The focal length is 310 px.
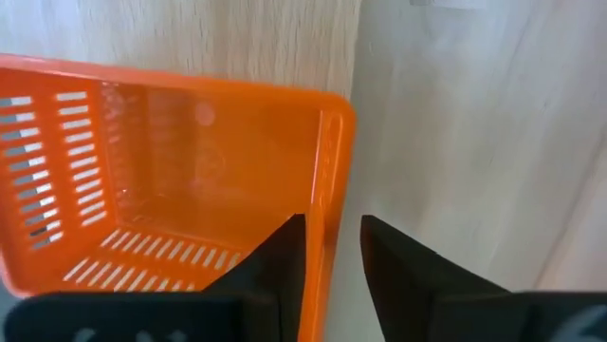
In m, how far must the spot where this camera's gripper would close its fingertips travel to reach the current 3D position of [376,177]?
0.104

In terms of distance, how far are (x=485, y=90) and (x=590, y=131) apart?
0.209 feet

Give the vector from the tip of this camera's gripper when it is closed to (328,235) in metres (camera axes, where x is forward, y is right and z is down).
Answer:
(0.005, -0.002, 0.004)

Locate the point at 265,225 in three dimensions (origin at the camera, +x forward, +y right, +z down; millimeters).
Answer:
(220, -29, 37)

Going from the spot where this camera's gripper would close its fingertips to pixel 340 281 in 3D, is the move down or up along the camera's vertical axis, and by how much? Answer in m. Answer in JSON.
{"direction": "down", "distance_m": 0.065}

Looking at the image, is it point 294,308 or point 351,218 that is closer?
point 294,308

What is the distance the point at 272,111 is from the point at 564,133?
0.173m

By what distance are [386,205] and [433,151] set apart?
0.048 m

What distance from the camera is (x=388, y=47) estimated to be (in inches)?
7.00

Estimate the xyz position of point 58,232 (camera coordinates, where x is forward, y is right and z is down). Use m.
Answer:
(0.185, -0.151, 0.035)

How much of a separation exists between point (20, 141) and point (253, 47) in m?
0.137

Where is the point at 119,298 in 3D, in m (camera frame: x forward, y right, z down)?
(0.035, -0.021, 0.014)

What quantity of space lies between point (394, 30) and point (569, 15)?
0.288ft

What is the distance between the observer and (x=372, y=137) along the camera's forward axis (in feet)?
0.647

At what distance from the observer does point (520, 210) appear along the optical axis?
7.73 inches

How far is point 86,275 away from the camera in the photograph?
0.188 metres

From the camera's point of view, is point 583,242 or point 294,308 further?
point 583,242

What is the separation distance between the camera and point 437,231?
0.693 feet

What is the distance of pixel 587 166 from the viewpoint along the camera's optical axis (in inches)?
7.10

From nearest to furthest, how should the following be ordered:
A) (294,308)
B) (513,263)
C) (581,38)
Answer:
1. (294,308)
2. (581,38)
3. (513,263)

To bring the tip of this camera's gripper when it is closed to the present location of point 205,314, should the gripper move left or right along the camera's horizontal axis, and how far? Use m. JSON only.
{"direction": "left", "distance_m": 0.022}

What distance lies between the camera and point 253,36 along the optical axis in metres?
0.185

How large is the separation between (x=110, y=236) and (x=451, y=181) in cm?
24.1

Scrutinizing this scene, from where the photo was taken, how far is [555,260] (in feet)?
0.667

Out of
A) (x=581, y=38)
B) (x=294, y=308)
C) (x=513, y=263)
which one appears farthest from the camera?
(x=513, y=263)

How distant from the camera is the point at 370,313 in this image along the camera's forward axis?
245 millimetres
